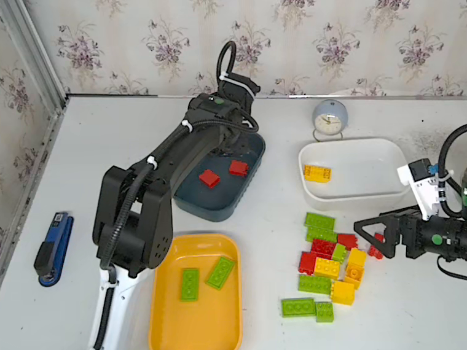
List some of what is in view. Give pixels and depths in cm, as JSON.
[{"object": "yellow plastic tray", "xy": [196, 283], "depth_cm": 91.0}, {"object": "yellow lego brick pile", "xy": [342, 292], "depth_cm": 86.5}, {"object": "dark teal plastic bin", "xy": [219, 187], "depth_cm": 105.2}, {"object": "green lego brick", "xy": [316, 226], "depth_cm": 98.0}, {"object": "small green lego brick", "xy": [325, 311], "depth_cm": 85.1}, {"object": "blue stapler", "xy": [49, 261], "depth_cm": 89.2}]
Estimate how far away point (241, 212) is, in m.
1.019
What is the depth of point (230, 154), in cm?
91.9
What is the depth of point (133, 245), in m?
0.593
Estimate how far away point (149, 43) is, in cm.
117.7
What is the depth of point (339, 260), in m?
0.911
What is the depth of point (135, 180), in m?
0.608
